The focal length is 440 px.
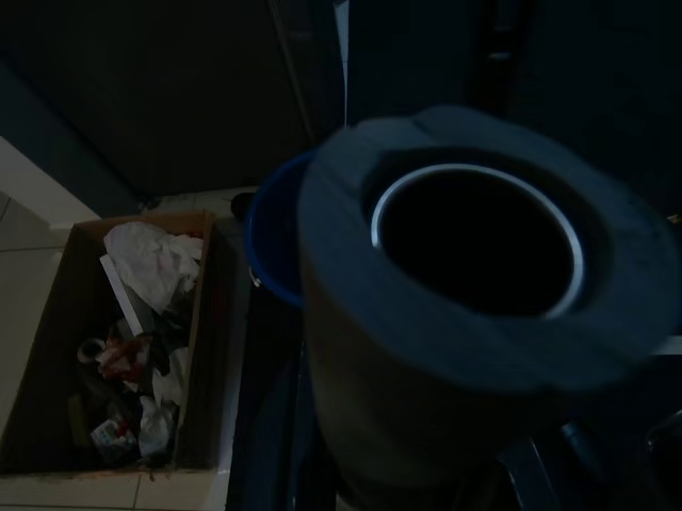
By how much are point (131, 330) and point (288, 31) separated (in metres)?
0.599

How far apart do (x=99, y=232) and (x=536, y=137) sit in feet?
3.048

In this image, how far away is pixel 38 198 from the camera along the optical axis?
850 millimetres

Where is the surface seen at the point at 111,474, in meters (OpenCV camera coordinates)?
(-0.341, 0.325, 0.628)

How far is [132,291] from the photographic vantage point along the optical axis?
0.812 m

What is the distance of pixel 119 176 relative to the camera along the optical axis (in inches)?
37.39

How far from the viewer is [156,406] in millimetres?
710

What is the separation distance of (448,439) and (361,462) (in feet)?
0.058

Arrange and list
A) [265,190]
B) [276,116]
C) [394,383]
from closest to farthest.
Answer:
[394,383]
[265,190]
[276,116]

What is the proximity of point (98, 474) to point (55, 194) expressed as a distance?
1.733 feet

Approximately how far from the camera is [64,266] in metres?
0.801

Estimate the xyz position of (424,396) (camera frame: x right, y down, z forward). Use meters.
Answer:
(0.008, 0.014, 0.042)

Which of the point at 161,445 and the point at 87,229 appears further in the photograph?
the point at 87,229

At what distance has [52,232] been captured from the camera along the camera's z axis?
3.438 feet

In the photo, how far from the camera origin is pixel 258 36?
0.653 metres

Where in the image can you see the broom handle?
(457, 309)

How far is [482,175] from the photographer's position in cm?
6.0

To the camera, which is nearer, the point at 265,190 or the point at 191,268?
the point at 265,190
